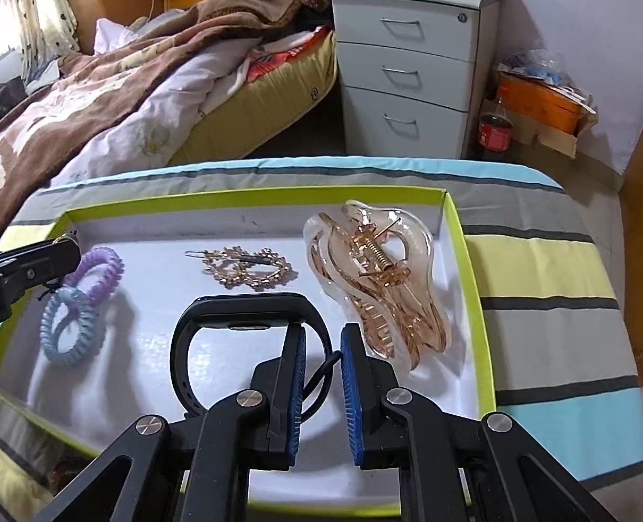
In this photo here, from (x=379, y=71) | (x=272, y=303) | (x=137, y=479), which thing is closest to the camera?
(x=137, y=479)

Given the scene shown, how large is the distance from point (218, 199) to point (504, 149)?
0.900 metres

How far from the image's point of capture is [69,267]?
0.469ft

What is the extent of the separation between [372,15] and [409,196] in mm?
743

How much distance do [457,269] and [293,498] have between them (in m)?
0.127

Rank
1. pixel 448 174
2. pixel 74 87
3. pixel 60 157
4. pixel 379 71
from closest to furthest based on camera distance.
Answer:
pixel 448 174 → pixel 60 157 → pixel 379 71 → pixel 74 87

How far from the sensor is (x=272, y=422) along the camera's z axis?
0.235 ft

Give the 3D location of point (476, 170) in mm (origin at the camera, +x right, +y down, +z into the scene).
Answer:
(117, -68, 221)

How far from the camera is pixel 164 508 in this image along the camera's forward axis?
1.98 inches

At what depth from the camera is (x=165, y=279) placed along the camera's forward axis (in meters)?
0.184

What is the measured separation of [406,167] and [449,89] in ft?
2.084

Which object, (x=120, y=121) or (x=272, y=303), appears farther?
(x=120, y=121)

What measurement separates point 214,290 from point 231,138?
60.8cm

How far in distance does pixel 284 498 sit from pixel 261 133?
30.31 inches

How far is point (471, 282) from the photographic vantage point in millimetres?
129

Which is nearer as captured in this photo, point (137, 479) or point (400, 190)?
point (137, 479)

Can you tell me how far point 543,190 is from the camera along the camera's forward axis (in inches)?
7.98

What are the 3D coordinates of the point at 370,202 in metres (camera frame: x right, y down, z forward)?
(0.026, -0.032, 0.174)

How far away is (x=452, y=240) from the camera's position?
0.504 feet

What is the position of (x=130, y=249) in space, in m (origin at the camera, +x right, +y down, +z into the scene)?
(-0.135, -0.007, 0.203)

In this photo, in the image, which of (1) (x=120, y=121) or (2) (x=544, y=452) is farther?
(1) (x=120, y=121)

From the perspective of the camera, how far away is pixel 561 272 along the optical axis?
159mm

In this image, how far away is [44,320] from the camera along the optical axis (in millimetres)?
158
